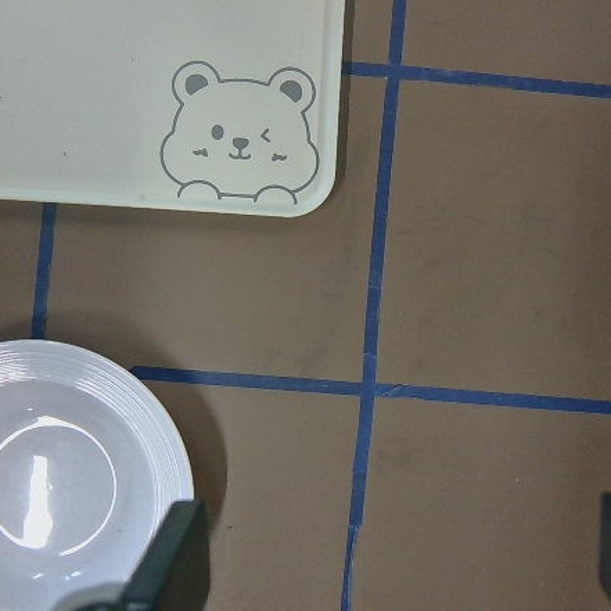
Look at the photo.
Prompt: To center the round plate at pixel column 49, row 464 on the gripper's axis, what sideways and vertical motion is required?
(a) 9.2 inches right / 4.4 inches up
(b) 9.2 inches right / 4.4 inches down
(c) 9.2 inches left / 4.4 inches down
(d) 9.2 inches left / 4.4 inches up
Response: c

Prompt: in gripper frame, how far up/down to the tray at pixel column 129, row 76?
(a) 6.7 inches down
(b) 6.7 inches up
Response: b

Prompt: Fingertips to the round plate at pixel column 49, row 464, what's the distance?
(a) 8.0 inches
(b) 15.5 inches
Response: b

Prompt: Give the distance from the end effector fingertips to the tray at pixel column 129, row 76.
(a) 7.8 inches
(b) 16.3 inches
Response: b

